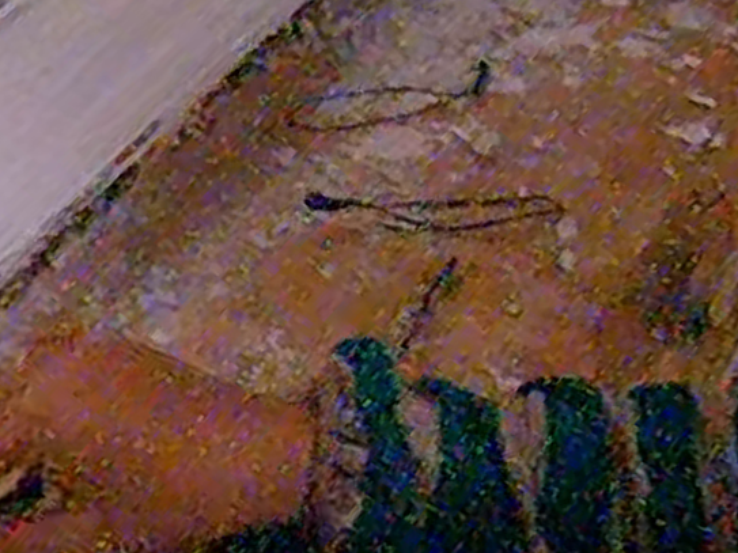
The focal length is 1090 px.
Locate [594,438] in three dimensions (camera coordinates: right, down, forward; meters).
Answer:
(0.086, 0.062, 0.416)

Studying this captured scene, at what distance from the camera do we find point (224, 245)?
1.818 feet

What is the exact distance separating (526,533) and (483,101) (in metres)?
0.287

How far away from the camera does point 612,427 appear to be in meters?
0.414

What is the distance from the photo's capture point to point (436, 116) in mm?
613

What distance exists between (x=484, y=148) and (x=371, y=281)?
0.371ft

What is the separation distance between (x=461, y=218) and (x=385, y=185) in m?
0.049

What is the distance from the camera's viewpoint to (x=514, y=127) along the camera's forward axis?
609 mm

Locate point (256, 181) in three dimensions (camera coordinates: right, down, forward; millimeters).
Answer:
(-60, -51, 579)

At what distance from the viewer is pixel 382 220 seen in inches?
22.08

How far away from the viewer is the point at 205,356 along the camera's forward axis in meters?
0.514

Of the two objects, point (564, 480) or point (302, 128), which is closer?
point (564, 480)

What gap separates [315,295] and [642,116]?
0.219 m

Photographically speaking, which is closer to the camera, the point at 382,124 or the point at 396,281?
the point at 396,281

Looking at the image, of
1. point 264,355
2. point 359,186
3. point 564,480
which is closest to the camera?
point 564,480

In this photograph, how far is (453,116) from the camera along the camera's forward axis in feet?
2.014

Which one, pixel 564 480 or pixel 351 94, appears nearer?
pixel 564 480

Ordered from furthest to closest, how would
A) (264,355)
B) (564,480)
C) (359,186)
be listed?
(359,186), (264,355), (564,480)

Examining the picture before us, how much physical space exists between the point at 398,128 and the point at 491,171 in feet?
0.197

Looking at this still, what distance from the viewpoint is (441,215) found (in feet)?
1.831

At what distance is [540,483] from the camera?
1.377ft

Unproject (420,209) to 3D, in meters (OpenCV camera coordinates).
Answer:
(0.027, -0.035, 0.563)
